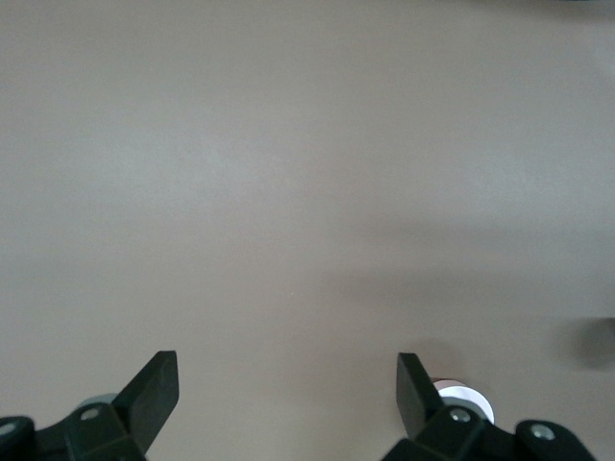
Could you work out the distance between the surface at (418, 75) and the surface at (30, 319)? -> Around 73.6cm
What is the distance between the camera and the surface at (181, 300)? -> Around 60.3cm
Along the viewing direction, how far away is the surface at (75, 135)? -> Around 58.0cm
